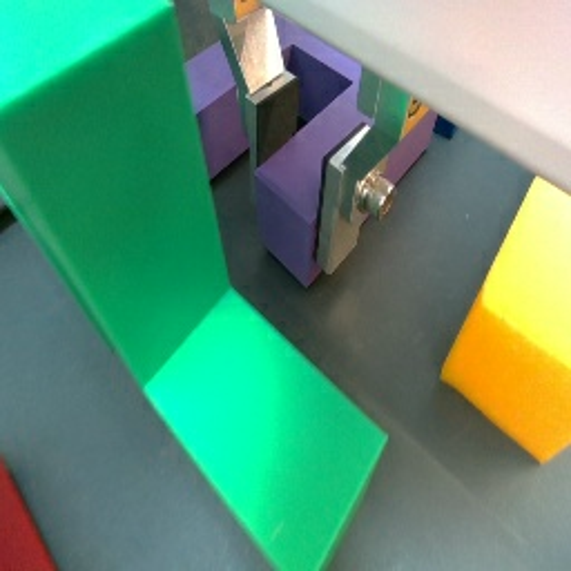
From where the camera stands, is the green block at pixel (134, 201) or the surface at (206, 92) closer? The green block at pixel (134, 201)
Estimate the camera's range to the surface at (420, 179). 17.9 cm
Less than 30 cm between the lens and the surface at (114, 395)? Yes
